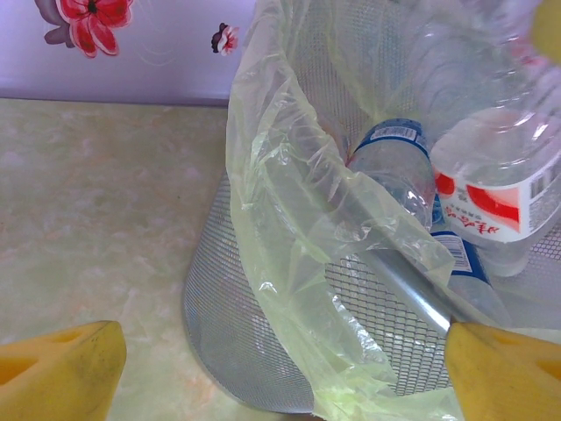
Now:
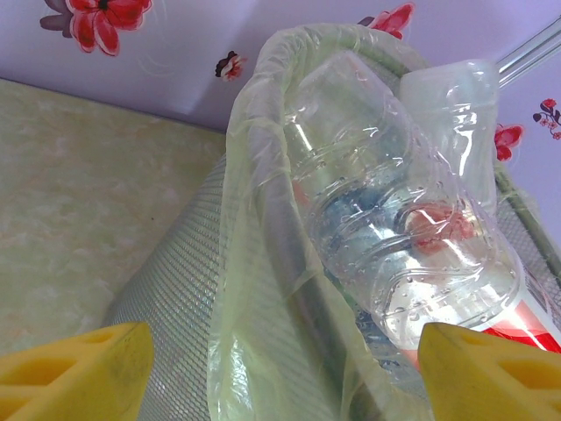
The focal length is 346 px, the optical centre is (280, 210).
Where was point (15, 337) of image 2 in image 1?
[75, 311]
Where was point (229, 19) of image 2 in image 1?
out of view
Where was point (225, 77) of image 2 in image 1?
[223, 51]
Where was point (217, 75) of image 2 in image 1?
[215, 51]
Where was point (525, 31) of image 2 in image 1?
out of view
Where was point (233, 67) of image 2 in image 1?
[228, 39]
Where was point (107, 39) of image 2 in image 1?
[105, 40]
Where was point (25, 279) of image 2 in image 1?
[75, 263]
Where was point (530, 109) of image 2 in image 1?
out of view
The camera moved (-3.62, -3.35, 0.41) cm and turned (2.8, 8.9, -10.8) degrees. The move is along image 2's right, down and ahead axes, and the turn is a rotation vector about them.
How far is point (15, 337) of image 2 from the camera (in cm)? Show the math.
Match in image 1: (75, 311)
Lens distortion: small
Corrected for the turn = (75, 311) rotated by (-2.8, -8.9, 10.8) degrees = (-29, 292)
Shift in y = 292 - 337 = -45 px
Pixels from centre = 292 - 210 = 82 px
Depth = (focal length · move down - pixels from centre · move ahead) / shift = (346 · (-3.35) - 82 · 0.41) / (-45) = (-1159.1 - 33.62) / (-45) = -1192.72 / (-45) = 26.5 cm
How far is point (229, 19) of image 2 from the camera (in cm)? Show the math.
Match in image 1: out of view, so can't triangulate
Depth by eye ≈ 38.3 cm
